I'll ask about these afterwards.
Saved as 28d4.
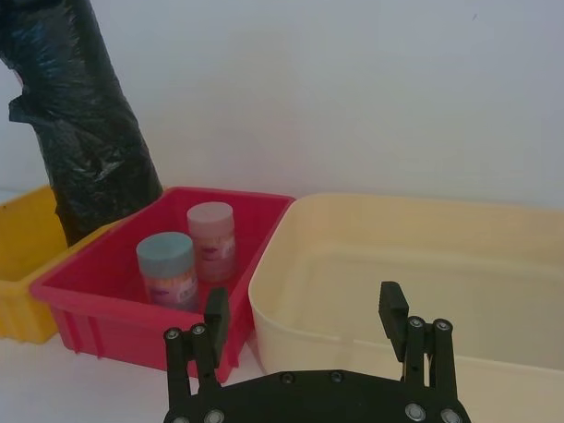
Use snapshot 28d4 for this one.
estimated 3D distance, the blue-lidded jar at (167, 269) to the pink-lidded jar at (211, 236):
8 cm
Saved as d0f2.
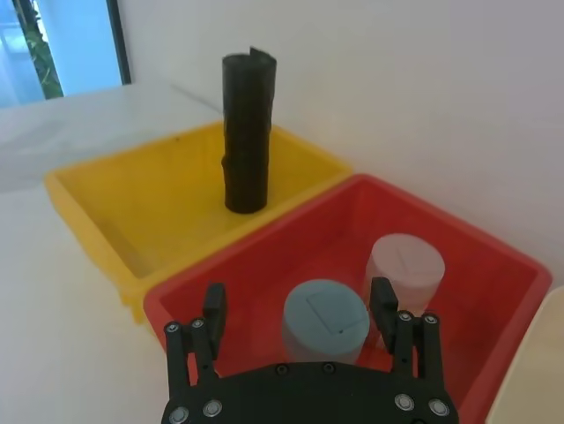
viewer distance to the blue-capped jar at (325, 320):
19 cm
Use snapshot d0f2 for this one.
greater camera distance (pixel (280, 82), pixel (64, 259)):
Pixel (280, 82)
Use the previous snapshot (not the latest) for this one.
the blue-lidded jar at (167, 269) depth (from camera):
32 cm
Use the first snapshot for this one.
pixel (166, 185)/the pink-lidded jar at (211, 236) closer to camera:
The pink-lidded jar at (211, 236)
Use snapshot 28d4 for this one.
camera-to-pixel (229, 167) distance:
55 cm
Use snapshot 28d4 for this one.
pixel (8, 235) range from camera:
46 cm
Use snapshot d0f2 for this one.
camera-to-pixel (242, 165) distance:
35 cm
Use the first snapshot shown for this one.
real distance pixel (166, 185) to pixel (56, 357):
32 cm
